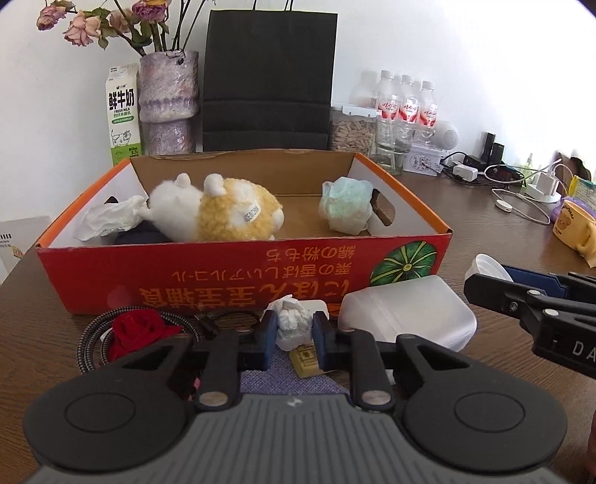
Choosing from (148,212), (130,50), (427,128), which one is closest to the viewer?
(148,212)

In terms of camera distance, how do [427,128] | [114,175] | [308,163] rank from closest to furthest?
1. [114,175]
2. [308,163]
3. [427,128]

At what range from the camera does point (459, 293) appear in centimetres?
24.7

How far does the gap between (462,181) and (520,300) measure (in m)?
0.603

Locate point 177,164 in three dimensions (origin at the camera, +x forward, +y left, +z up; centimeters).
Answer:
(34.8, 16.2, 11.7)

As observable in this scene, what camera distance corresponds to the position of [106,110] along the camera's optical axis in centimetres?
51.8

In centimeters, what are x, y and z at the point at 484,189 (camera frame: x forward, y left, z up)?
(56.6, -47.2, 14.9)

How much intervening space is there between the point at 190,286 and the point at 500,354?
25.8 cm

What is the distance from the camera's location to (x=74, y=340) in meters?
0.165

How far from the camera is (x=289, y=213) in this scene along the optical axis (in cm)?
35.9

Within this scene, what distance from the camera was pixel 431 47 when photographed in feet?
1.740

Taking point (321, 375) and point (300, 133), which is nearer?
point (321, 375)

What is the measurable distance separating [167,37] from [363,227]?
0.514 meters

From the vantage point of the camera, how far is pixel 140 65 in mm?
412

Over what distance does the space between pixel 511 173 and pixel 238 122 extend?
32.56 inches

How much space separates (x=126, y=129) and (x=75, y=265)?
1.563 ft

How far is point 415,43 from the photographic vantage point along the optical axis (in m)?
0.524

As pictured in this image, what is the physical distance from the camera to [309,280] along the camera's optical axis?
0.196m

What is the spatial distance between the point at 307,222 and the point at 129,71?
51.2cm

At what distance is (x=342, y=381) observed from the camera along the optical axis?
16.6 cm

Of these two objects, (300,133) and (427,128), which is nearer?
(300,133)

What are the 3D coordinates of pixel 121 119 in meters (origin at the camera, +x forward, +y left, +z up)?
(0.466, 0.374, 0.279)
